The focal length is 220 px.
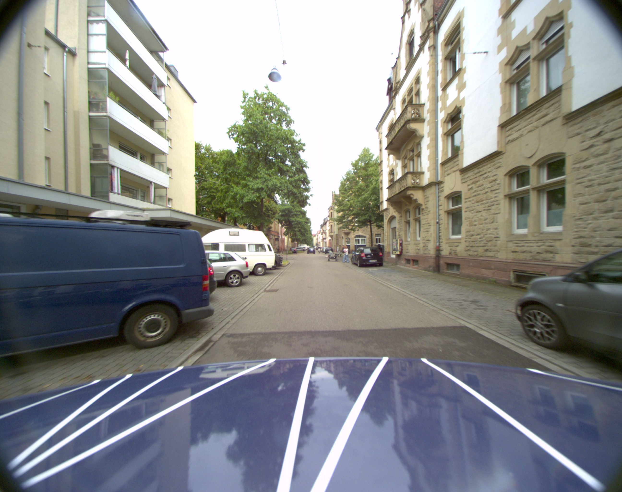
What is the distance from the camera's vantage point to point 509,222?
7.13 metres

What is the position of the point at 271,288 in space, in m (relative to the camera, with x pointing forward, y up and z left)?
(9.17, -1.68, 1.72)

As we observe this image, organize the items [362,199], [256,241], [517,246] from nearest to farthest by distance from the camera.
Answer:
[517,246] < [256,241] < [362,199]

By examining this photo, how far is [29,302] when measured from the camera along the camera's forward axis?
102 inches

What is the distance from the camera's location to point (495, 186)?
24.7ft

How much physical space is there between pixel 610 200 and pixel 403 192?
8061mm

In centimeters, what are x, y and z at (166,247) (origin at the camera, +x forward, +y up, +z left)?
(356, 1, 237)

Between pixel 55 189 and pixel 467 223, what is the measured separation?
1982 centimetres

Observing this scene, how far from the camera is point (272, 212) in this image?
3284 centimetres

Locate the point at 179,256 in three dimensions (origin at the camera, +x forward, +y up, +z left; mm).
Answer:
(3637, -131, 2208)

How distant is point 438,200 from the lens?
10851 mm

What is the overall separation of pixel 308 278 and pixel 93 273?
879 cm

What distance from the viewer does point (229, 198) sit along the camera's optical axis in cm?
1780

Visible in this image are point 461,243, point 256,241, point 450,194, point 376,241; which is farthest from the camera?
point 376,241

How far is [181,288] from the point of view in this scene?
3.55 m

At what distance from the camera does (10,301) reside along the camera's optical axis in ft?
8.21

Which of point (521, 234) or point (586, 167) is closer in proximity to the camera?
point (586, 167)

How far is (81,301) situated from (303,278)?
30.3 ft

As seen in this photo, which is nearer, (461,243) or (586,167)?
(586,167)

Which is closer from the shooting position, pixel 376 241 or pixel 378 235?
pixel 376 241

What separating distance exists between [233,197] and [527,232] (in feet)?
57.3

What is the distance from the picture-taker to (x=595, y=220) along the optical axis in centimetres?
490

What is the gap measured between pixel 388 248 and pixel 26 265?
18661mm
